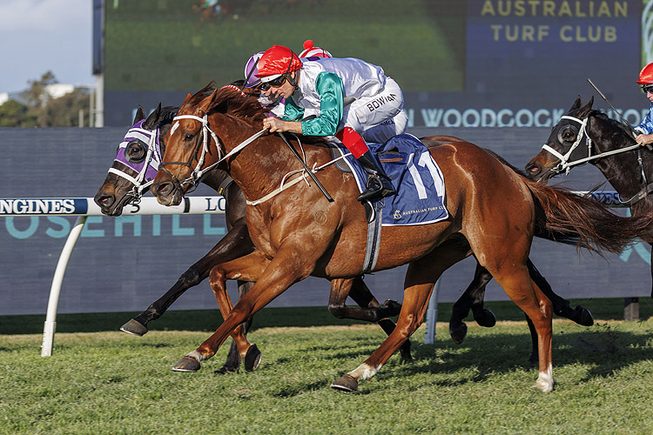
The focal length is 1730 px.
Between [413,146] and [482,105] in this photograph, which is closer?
[413,146]

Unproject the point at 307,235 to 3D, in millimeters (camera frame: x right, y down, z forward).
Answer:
(-82, 78, 7586)

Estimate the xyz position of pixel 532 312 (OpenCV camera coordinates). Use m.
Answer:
(1.03, 0.48, 8.66)

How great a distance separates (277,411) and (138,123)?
101 inches

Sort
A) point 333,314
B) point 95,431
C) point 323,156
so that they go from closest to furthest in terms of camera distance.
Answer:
point 95,431 < point 323,156 < point 333,314

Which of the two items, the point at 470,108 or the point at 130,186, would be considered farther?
the point at 470,108

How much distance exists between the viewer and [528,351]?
35.2 feet

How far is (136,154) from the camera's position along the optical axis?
9.05 meters

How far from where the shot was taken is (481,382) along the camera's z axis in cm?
873

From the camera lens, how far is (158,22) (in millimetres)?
23625

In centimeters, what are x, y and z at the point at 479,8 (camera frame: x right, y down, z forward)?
(213, -292, 2411)

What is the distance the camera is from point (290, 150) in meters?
7.93

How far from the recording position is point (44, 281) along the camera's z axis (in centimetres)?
1202

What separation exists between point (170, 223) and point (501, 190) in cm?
439

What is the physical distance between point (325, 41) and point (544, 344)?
15630mm

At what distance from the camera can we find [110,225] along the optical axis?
40.2ft

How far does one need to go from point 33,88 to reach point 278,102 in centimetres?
5993

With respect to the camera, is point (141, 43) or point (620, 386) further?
point (141, 43)

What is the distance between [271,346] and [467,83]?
1310cm

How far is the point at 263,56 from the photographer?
25.2 feet

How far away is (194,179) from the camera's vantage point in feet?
24.4

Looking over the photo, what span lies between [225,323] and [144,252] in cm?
521

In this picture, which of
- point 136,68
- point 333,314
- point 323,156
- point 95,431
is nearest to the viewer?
point 95,431
